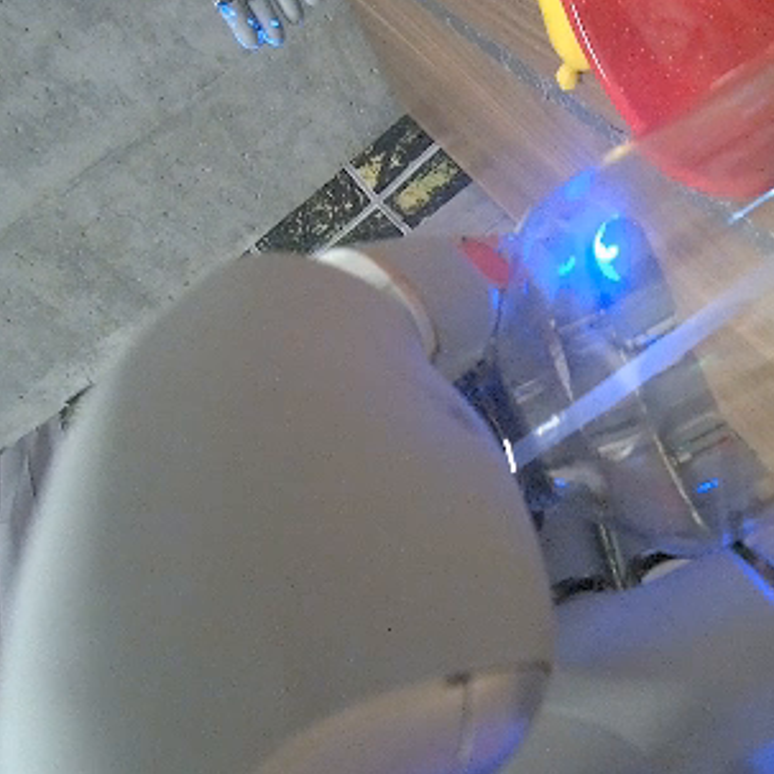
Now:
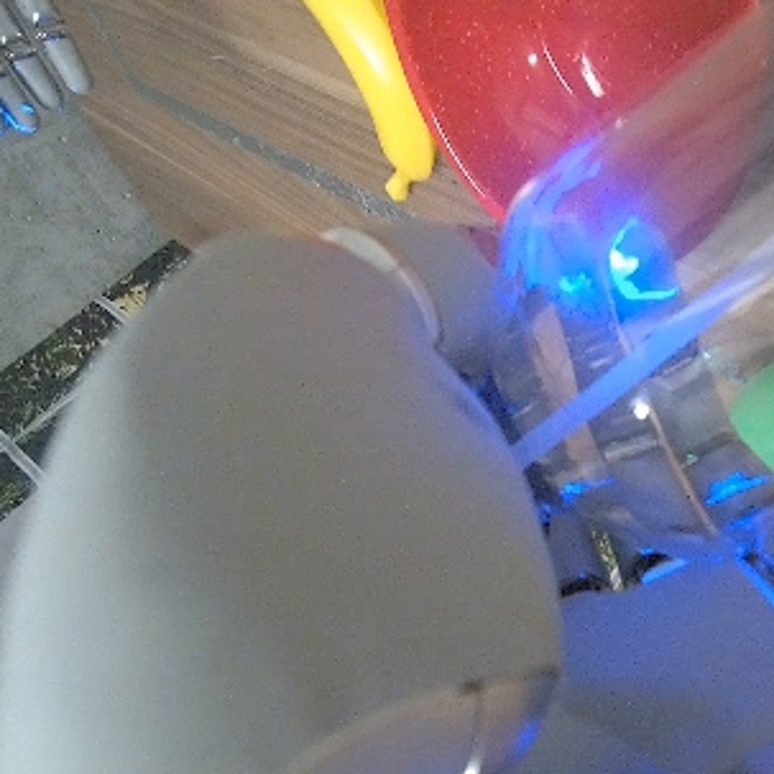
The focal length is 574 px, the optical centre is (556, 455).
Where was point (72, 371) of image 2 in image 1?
[324, 229]
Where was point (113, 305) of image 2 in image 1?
[357, 173]
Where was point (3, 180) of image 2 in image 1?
[286, 56]
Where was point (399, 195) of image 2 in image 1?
[568, 84]
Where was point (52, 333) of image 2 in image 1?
[313, 194]
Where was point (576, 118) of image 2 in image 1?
[709, 9]
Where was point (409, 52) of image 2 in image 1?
out of view
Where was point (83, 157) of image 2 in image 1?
[343, 33]
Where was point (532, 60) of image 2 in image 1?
out of view
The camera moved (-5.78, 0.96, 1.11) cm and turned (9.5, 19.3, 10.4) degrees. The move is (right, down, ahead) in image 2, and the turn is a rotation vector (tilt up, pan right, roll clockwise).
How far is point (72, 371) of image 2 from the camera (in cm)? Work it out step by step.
Match in image 1: (324, 229)
Lens distortion: small, but non-square pixels can throw off triangulation
Estimated depth ≈ 74.2 cm
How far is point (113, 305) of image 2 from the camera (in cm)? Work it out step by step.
Match in image 1: (357, 173)
Lens distortion: small, but non-square pixels can throw off triangulation
Estimated depth ≈ 79.9 cm
